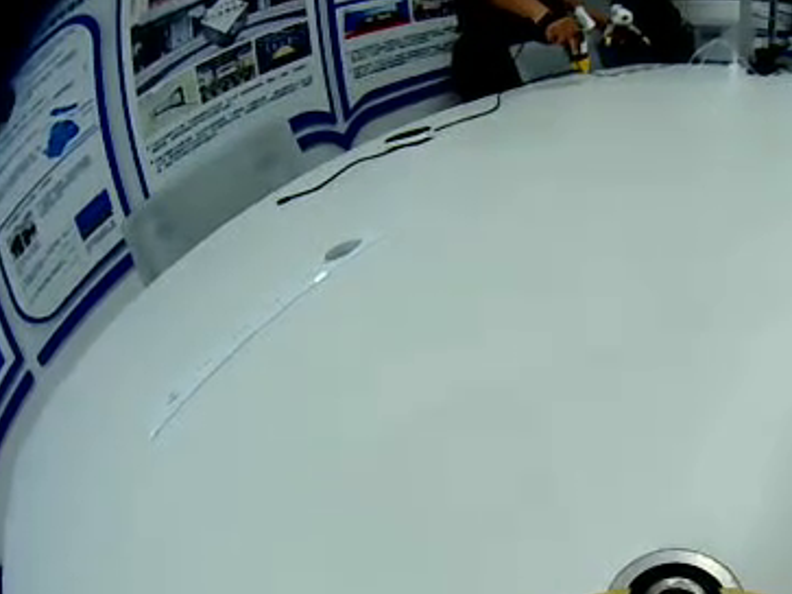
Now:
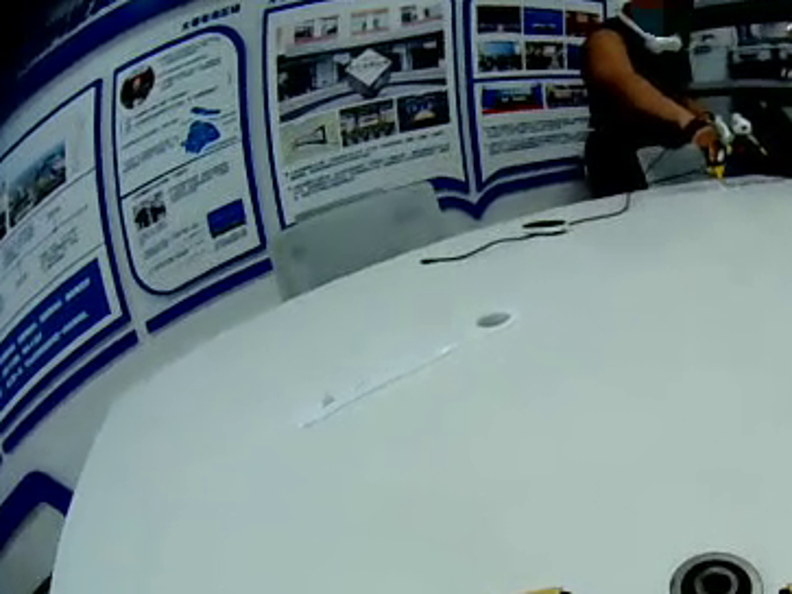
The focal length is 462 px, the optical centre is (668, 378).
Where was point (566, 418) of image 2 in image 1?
[430, 363]
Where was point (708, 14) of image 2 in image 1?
out of view
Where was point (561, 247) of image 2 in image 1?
[426, 157]
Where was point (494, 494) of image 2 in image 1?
[351, 493]
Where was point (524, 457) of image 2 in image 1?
[383, 429]
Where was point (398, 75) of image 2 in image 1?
[255, 15]
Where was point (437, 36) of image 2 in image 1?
out of view
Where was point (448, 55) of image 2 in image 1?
out of view
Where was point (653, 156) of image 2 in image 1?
[524, 53]
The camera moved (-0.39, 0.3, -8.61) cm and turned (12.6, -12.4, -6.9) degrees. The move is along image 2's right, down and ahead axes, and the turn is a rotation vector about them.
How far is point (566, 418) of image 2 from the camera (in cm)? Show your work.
Same point in image 1: (430, 363)
Lens distortion: too large to triangulate
Depth ≈ 34.1 cm
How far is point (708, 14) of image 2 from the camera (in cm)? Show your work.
Same point in image 1: out of view, so can't triangulate
Depth ≈ 212.0 cm
